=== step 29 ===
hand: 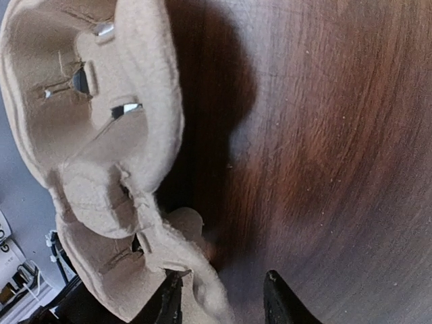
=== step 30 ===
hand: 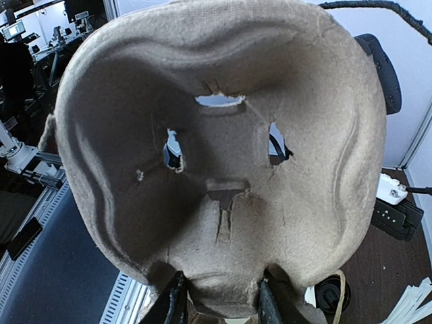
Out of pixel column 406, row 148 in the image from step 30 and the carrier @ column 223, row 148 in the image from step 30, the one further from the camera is pixel column 406, row 148 in the image from step 30.
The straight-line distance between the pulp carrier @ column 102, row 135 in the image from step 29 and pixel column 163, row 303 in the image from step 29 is 8 centimetres.
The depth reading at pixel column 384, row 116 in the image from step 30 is 5 centimetres.
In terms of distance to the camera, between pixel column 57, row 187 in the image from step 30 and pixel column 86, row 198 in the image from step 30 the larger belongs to pixel column 57, row 187 in the image from step 30.
